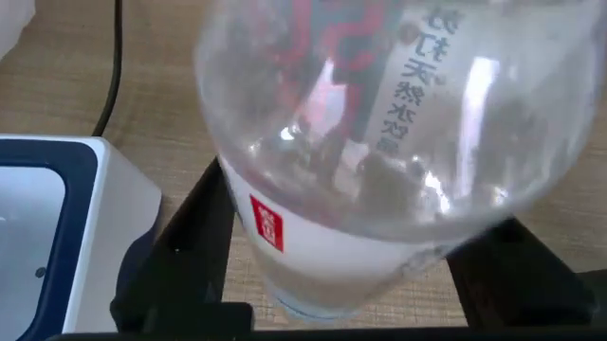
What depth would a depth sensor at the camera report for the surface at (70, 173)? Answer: 15.2 cm
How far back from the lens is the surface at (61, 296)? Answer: 12.4 cm
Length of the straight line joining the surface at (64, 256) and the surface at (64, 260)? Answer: 0.2 cm
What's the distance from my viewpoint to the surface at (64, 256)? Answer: 13.2 cm
